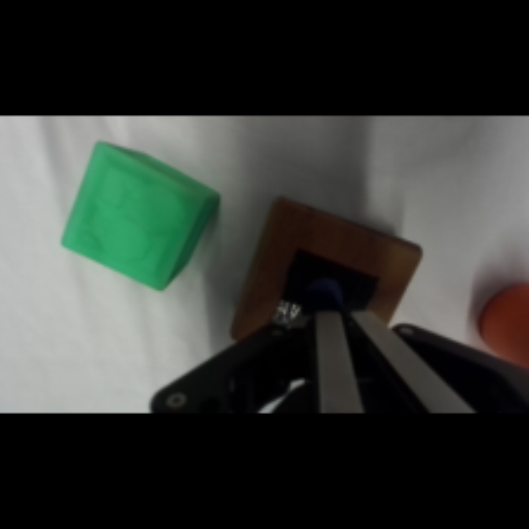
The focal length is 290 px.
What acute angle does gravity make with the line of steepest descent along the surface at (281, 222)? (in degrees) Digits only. 85
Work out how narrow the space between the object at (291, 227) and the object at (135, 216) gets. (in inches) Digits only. 1.2
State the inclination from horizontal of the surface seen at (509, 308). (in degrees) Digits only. 85
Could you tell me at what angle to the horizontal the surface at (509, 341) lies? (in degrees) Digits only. 82
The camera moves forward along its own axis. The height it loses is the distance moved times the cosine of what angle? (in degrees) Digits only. 14
